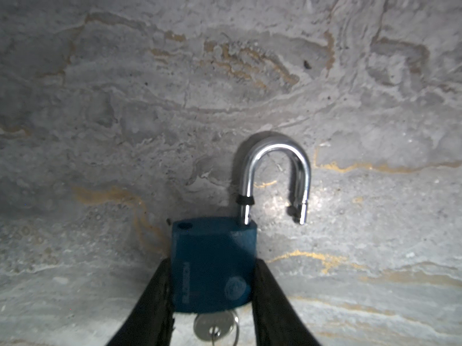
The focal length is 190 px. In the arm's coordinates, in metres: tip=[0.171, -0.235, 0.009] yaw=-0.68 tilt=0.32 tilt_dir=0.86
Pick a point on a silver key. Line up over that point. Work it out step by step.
Silver key: pixel (213, 326)
Spot straight below the gripper: (212, 273)
Offset right in the image ≈ 0.001 m
Offset up in the image ≈ -0.026 m
Image right, in the arm's axes = (cos(yaw), sin(yaw)) = (cos(-0.68), sin(-0.68)) = (0.778, -0.629)
Image up, in the arm's axes = (-sin(yaw), cos(yaw)) = (0.629, 0.778)
Move = offset right × image right + offset up × image up = 0.001 × (0.778, -0.629) + (-0.026) × (0.629, 0.778) = (-0.016, -0.021) m
Goal = tip + move = (0.171, -0.235) + (-0.016, -0.021) = (0.155, -0.256) m
Distance to move = √((-0.016)² + (-0.021)²) = 0.026 m
Lined up before the move (within 0.02 m)? 0.026 ≥ 0.02, so no
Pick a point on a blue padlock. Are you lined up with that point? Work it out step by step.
Blue padlock: pixel (212, 263)
Spot straight below the gripper: (212, 273)
Offset right in the image ≈ 0.000 m
Offset up in the image ≈ 0.013 m
Image right, in the arm's axes = (cos(yaw), sin(yaw)) = (cos(-0.68), sin(-0.68)) = (0.778, -0.629)
Image up, in the arm's axes = (-sin(yaw), cos(yaw)) = (0.629, 0.778)
Move = offset right × image right + offset up × image up = 0.000 × (0.778, -0.629) + 0.013 × (0.629, 0.778) = (0.008, 0.010) m
Goal = tip + move = (0.171, -0.235) + (0.008, 0.010) = (0.179, -0.225) m
Distance to move = √(0.008² + 0.010²) = 0.013 m
Lined up (within 0.02 m)? 0.013 < 0.02, so yes
